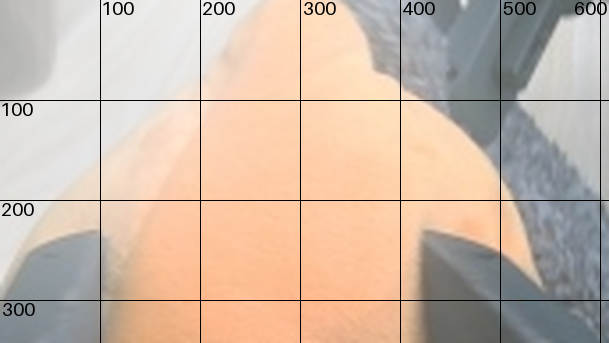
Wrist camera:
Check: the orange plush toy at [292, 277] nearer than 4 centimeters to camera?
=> Nope.
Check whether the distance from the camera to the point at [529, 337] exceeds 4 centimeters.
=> Yep.
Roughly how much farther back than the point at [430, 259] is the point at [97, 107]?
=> Roughly 24.0 centimeters farther from the camera.
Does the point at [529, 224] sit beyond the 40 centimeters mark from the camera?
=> Nope.
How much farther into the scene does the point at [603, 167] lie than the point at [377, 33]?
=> Looks like 18.6 centimeters.
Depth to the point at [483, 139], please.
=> That's 17.5 centimeters.
